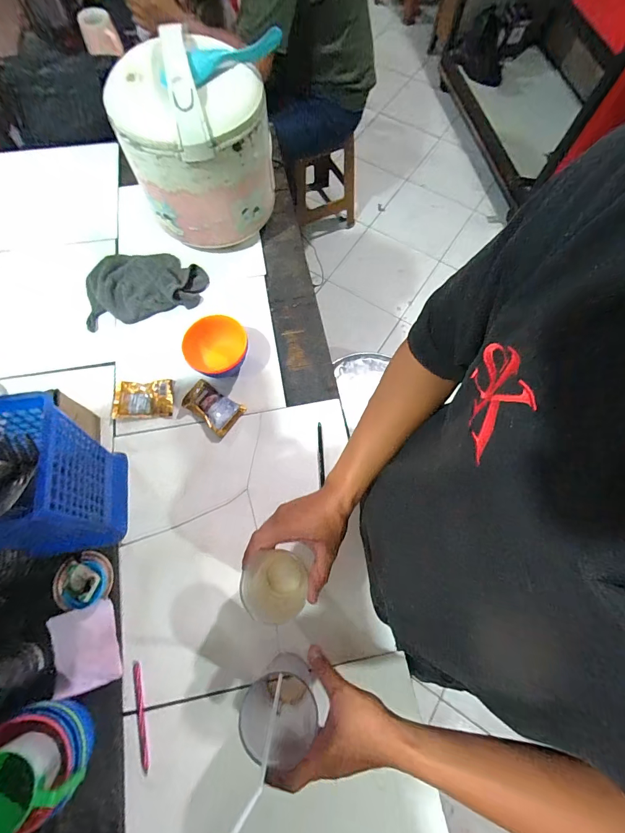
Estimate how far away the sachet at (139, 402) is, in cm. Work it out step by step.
Endpoints: (112, 401), (174, 399)
Physical size ≈ 10.8 cm
Apparent size = √((174 - 112)² + (401 - 399)²) = 62 px
Focal length ≈ 360 px
Distance from the camera = focal length · physical size / apparent size = 360 · 10.8 / 62 = 62.7 cm
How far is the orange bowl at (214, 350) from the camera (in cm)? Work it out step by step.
Endpoints: (181, 346), (248, 346)
Physical size ≈ 11.7 cm
Apparent size = 248 - 181 = 67 px
Distance from the camera = focal length · physical size / apparent size = 360 · 11.7 / 67 = 62.9 cm
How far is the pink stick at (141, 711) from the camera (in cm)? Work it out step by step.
Endpoints: (136, 661), (146, 774)
Physical size ≈ 15.5 cm
Apparent size = √((146 - 136)² + (774 - 661)²) = 113 px
Distance from the camera = focal length · physical size / apparent size = 360 · 15.5 / 113 = 49.4 cm
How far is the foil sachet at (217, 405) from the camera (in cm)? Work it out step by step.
Endpoints: (191, 388), (234, 424)
Physical size ≈ 9.9 cm
Apparent size = √((234 - 191)² + (424 - 388)²) = 56 px
Distance from the camera = focal length · physical size / apparent size = 360 · 9.9 / 56 = 63.6 cm
